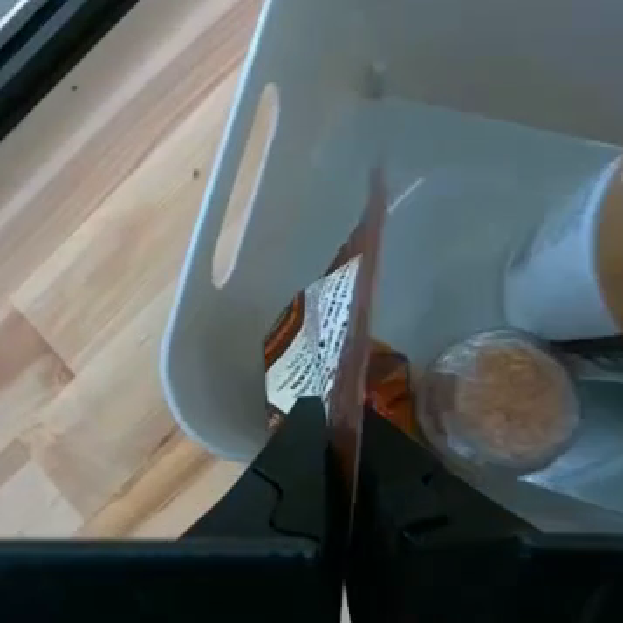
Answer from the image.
### Stitching this image onto the left end of a panorama, would the white bin seen at [531, 84] sit nearer the stitch line than the far edge?
A) yes B) no
A

### For a grab at the centre of this view, which way would the grab be too far relative to the white bin seen at [531, 84], right or left?
A) right B) left
B

